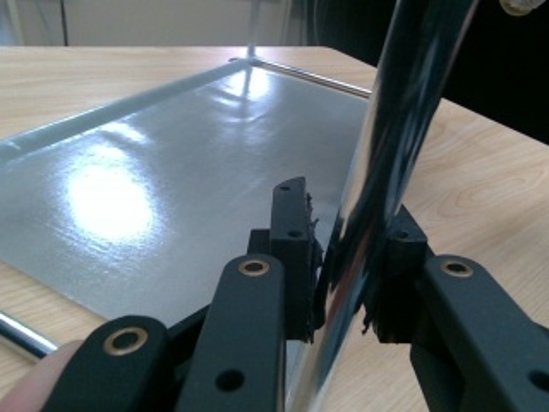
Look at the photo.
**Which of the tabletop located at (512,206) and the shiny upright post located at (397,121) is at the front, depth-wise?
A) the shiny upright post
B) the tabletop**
A

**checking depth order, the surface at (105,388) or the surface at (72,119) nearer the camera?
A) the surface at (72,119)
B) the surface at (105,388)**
B

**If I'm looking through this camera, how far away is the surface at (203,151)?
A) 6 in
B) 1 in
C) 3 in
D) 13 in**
D

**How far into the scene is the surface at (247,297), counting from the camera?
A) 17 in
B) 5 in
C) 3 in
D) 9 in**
C

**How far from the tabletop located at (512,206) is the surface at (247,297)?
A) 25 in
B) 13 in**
B

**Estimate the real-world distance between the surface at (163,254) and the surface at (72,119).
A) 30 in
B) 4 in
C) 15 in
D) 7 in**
D

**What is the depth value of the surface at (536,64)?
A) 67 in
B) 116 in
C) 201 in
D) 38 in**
D

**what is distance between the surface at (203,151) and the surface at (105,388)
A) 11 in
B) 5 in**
A

